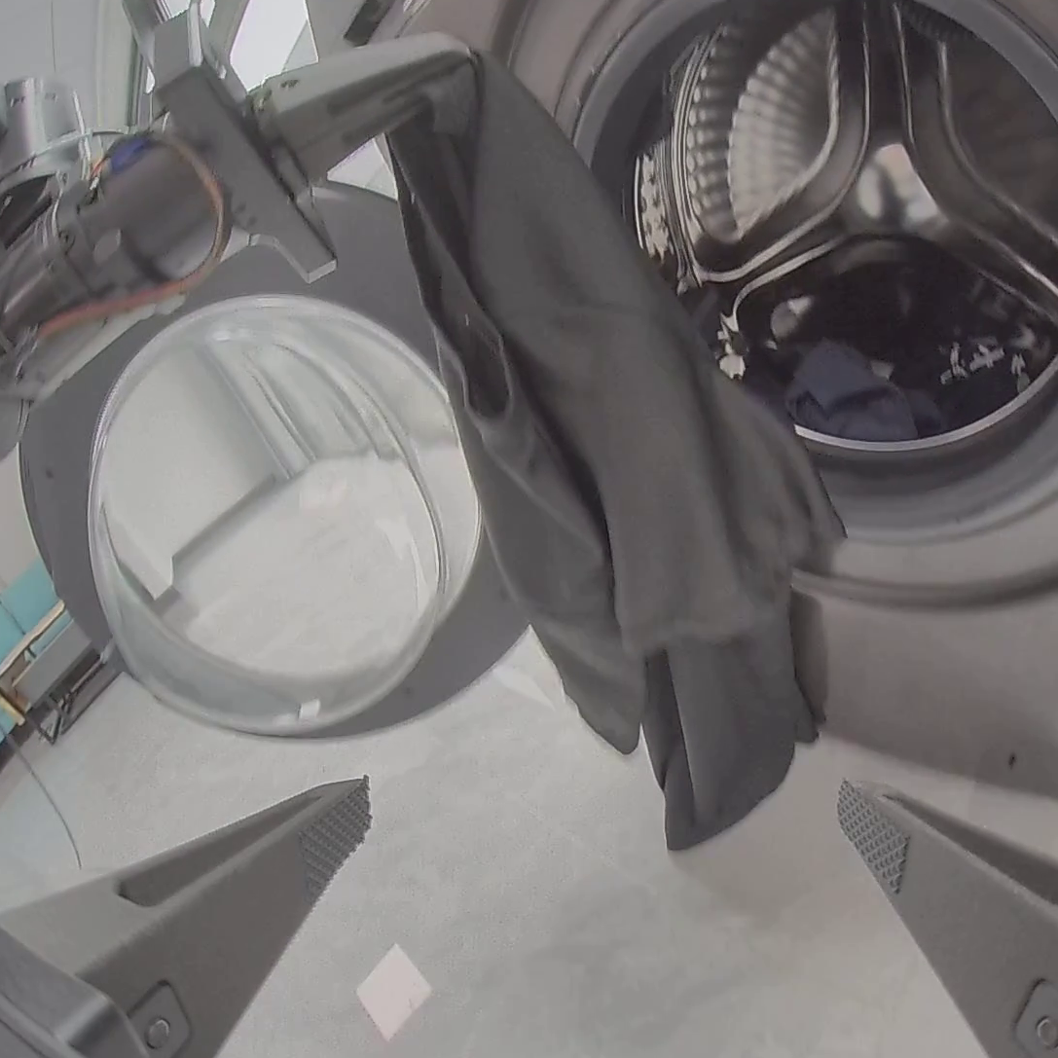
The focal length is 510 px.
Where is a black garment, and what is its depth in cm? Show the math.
Location: (652, 508)
Edges: (482, 509), (720, 375)
Size in pixels = √((720 − 482)² + (509 − 375)²) = 273 px
Real size ≈ 11.8 cm
Depth = focal length × real size / size in pixels = 510 × 11.8 / 273 = 22.0 cm
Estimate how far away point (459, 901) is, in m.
0.504
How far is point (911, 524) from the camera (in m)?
0.290
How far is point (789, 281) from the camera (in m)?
0.514
